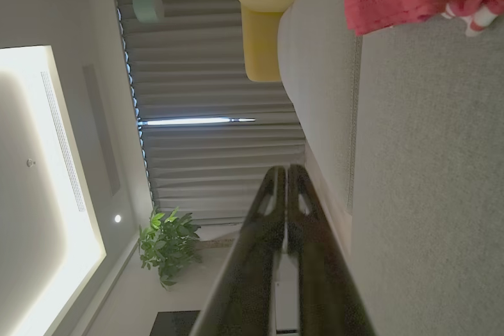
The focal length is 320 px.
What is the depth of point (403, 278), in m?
0.252
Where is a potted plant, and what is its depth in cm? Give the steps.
Location: (168, 240)
Endpoints: (142, 266), (193, 223)
Size in pixels = √((193 - 142)² + (266 - 223)²) = 67 px
Real size ≈ 75.4 cm
Distance = focal length · real size / size in pixels = 320 · 75.4 / 67 = 360.1 cm
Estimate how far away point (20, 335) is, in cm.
241.3
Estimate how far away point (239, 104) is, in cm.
378.0
